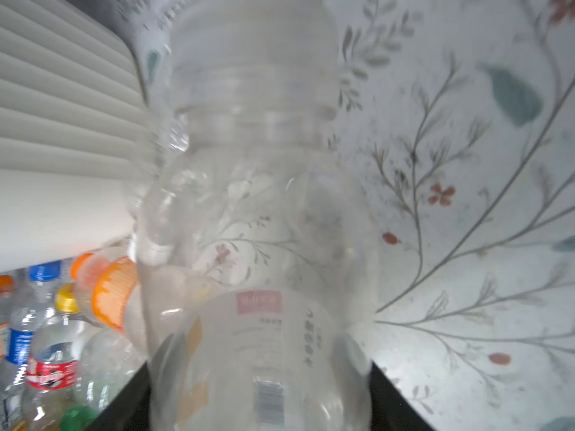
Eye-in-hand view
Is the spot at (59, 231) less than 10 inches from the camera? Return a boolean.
true

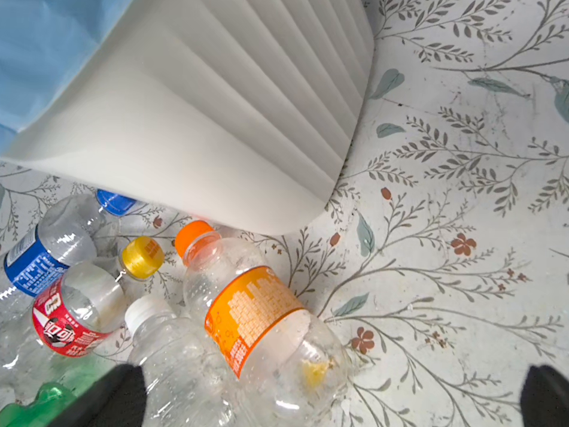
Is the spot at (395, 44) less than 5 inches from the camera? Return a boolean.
false

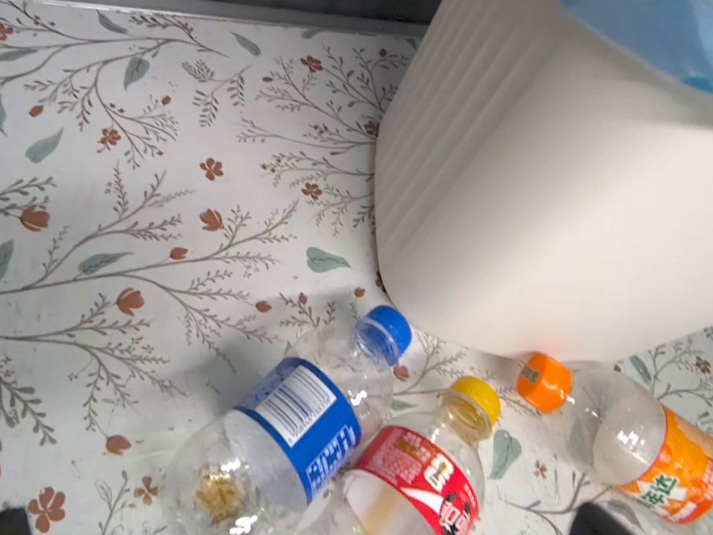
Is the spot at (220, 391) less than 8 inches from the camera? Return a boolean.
false

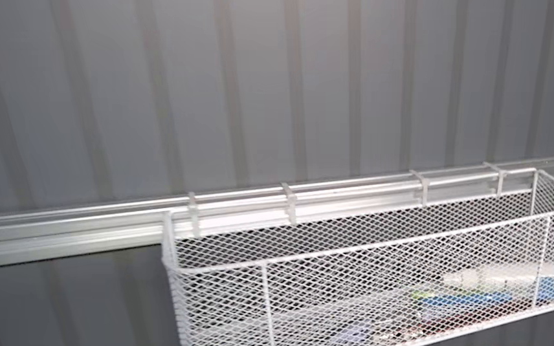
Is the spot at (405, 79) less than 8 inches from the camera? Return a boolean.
false

